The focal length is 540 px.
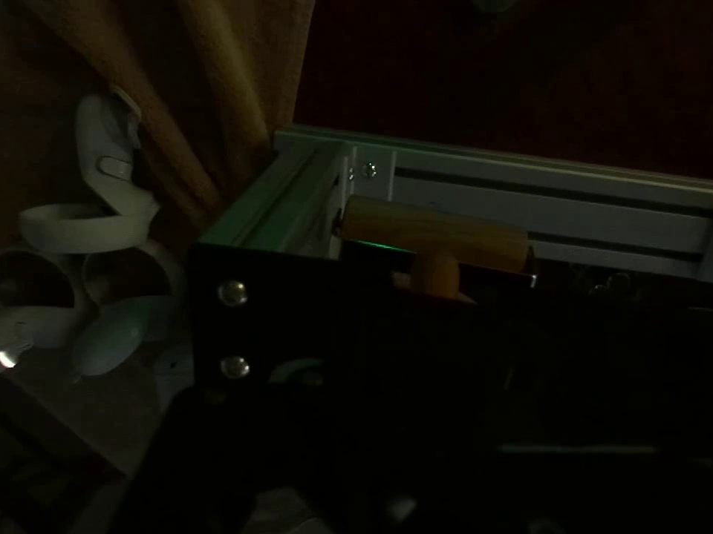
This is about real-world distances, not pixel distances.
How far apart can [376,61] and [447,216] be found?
172 mm

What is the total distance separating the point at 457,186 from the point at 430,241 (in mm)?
129

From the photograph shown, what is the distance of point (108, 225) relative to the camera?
0.455 m

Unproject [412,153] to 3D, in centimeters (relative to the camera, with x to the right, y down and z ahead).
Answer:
(4.5, -9.1, 43.3)

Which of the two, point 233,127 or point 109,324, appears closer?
point 233,127

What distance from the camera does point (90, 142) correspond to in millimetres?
468

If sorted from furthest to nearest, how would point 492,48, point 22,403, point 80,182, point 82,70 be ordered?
point 22,403 → point 80,182 → point 82,70 → point 492,48

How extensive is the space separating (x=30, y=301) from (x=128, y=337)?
153 mm

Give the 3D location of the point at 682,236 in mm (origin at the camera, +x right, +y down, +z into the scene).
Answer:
(271, -25, 432)

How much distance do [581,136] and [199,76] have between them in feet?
1.046

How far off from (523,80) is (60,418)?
608 mm

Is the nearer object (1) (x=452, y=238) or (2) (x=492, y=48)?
(1) (x=452, y=238)

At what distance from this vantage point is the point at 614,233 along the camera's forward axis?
43.8 centimetres

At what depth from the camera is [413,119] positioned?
0.461m

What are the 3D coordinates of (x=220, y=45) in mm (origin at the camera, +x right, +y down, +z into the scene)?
(-102, -168, 424)

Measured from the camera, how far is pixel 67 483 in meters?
1.543

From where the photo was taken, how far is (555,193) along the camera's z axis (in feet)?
1.424

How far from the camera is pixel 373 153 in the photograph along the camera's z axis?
432 mm

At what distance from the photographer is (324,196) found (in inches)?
13.95

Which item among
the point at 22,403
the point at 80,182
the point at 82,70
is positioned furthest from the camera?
the point at 22,403

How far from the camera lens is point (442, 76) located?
444mm

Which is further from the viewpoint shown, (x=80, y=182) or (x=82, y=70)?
(x=80, y=182)

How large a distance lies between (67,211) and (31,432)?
1354 millimetres
